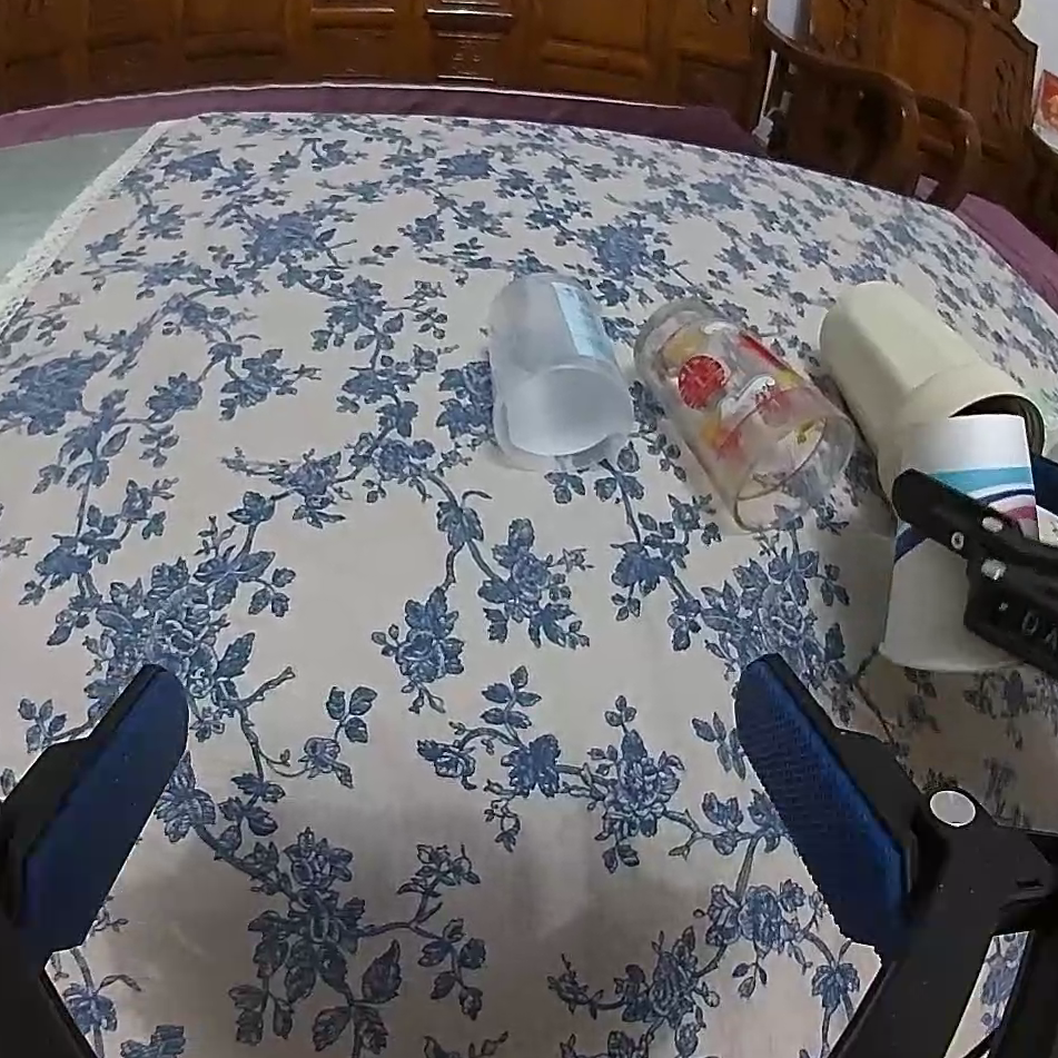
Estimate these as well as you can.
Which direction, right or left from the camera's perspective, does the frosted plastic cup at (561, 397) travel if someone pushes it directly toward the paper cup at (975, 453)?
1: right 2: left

1

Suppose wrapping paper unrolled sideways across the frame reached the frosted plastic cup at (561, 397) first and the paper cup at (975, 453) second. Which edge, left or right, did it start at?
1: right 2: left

2

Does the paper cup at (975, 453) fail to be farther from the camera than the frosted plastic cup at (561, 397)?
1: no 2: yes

2

